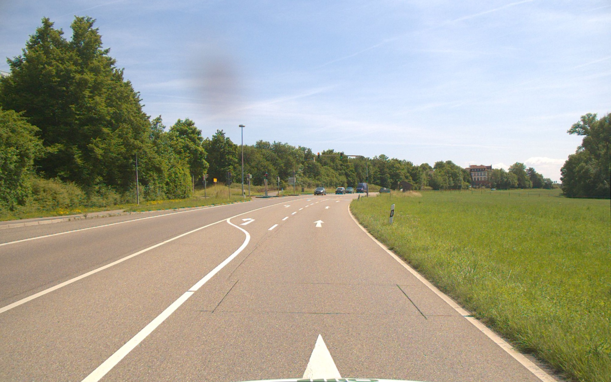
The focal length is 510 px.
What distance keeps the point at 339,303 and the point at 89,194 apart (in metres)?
31.4

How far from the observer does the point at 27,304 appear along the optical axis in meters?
6.59

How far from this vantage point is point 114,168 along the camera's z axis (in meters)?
39.3

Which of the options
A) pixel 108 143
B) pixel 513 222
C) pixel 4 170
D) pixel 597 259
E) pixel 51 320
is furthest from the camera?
pixel 108 143

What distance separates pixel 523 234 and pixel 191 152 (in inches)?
2087

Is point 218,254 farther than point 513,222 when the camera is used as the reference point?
No

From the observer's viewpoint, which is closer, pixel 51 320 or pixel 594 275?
pixel 51 320

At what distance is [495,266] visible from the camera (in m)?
9.46

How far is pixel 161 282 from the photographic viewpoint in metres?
8.28

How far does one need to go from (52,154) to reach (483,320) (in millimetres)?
31365

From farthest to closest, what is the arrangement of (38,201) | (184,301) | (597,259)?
(38,201)
(597,259)
(184,301)

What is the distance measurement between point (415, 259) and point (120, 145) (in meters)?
28.9

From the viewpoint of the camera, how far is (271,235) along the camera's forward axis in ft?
56.6

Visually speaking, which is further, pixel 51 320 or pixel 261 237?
pixel 261 237

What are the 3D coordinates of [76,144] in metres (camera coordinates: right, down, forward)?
(-17.43, -3.07, 38.22)

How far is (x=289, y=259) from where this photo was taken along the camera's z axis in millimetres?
11364

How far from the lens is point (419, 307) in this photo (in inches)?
275

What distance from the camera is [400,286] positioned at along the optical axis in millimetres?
8366

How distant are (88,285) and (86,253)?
4.11 meters

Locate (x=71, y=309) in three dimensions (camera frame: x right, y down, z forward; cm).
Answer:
(-300, 145, 646)

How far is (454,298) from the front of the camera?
7.52m

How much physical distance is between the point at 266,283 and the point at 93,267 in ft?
11.8

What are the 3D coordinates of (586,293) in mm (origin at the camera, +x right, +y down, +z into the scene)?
(3923, 1435, 7288)
